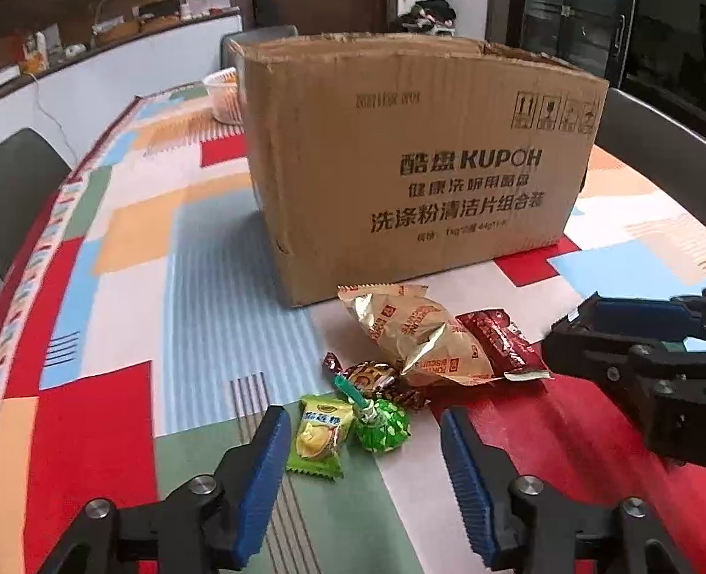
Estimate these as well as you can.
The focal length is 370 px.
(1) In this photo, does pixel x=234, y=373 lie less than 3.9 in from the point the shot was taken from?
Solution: Nope
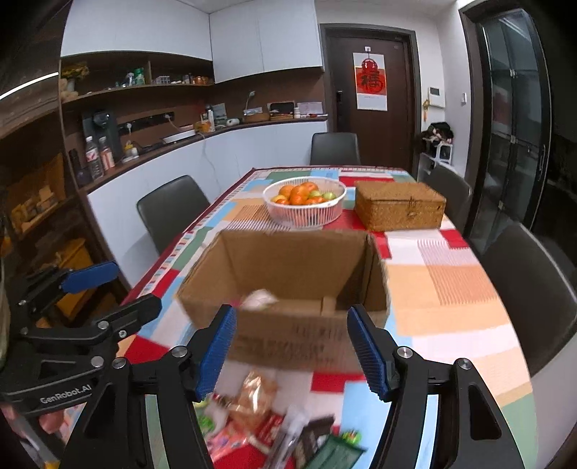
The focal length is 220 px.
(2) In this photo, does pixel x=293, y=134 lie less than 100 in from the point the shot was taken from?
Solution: Yep
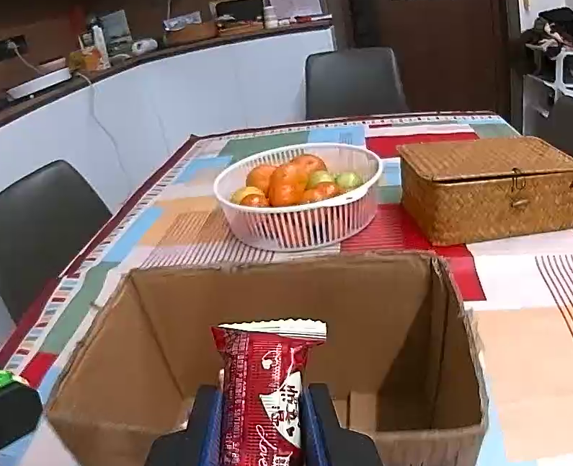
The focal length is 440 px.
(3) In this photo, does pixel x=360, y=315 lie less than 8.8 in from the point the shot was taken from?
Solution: Nope
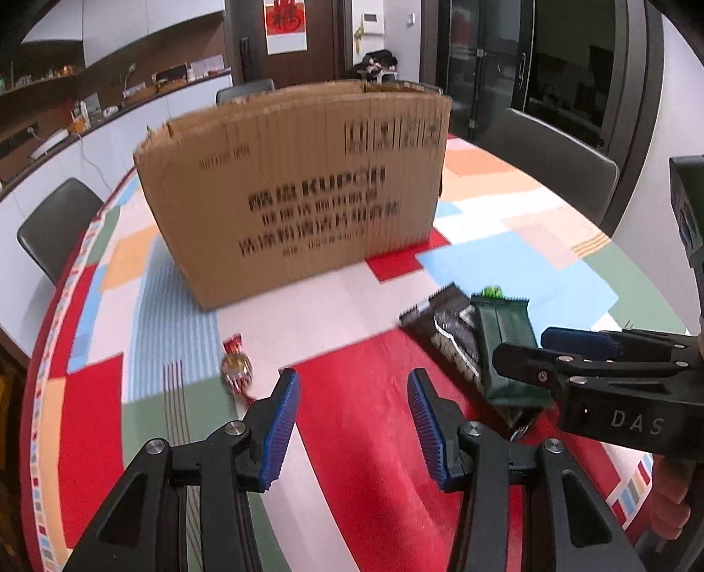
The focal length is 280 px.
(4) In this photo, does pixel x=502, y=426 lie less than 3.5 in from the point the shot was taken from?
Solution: Nope
